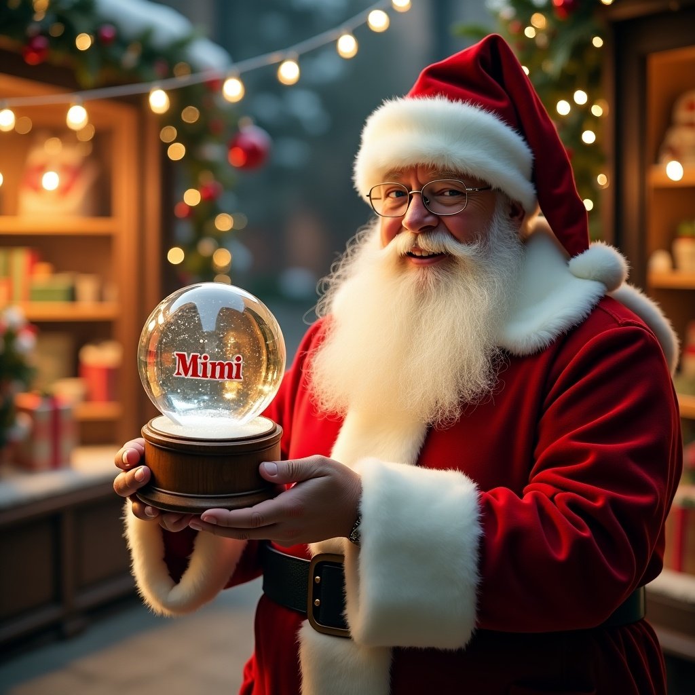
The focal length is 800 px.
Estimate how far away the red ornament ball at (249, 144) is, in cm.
398.0
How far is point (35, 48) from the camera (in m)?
3.225
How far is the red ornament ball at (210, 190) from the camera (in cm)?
405.1
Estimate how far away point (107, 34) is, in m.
3.410
